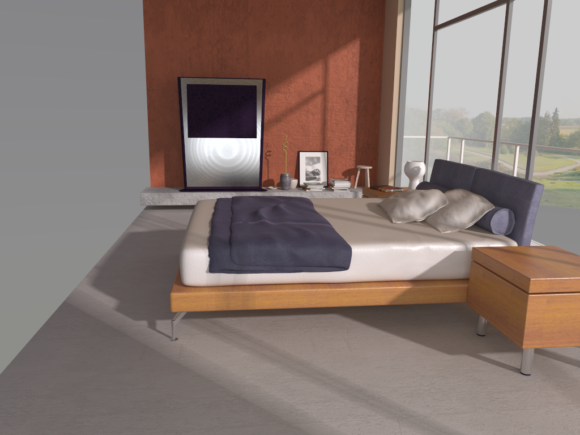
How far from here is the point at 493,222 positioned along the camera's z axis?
347 centimetres

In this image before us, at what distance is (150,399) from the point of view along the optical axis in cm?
244

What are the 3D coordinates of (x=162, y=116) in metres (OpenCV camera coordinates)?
(-1.86, -1.48, 7.35)

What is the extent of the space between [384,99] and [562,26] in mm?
16987

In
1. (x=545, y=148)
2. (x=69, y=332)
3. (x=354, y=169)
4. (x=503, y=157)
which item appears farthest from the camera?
(x=503, y=157)

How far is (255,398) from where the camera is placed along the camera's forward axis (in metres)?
2.47

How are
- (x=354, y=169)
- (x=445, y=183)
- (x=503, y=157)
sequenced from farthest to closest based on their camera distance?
1. (x=503, y=157)
2. (x=354, y=169)
3. (x=445, y=183)

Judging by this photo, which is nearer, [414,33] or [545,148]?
[545,148]

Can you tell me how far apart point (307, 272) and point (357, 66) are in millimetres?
5176

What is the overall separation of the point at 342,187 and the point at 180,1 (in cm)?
348

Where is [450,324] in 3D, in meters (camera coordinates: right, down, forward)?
(1.08, 0.72, 3.38)

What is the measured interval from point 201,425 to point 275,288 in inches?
41.2

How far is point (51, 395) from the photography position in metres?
2.47

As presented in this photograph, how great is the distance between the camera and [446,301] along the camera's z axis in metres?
3.26

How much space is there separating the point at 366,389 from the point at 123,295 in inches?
82.6

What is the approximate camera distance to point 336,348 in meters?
3.01

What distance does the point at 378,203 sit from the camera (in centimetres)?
449

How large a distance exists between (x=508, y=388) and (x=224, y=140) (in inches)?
209

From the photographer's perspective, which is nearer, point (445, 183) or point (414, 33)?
point (445, 183)

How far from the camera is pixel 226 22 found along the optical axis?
7.20 meters

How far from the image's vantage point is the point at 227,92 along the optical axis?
276 inches

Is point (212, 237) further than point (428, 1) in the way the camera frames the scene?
No

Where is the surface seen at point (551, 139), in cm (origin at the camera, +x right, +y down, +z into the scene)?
(1098, -330, 2110)
